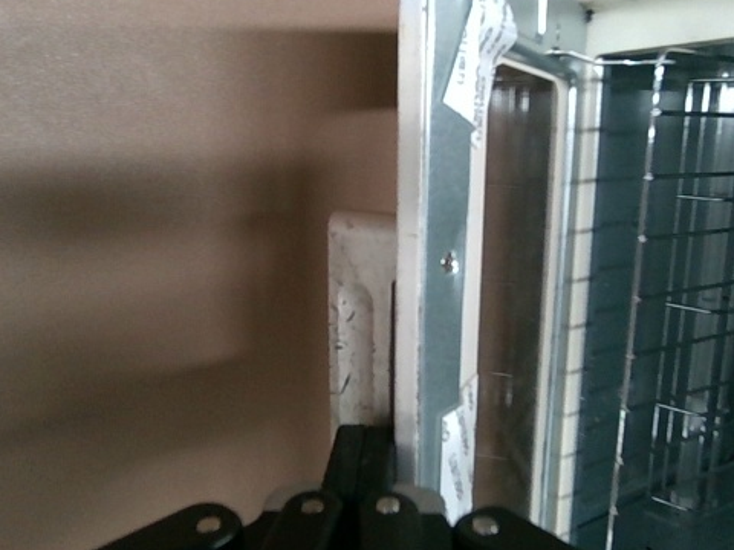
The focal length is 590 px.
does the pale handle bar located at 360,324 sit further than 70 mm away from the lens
Yes.

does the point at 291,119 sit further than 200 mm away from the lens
Yes.

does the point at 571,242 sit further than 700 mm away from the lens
No.

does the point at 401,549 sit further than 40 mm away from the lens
Yes.

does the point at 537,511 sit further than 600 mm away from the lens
No.

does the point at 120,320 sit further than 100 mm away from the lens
Yes.

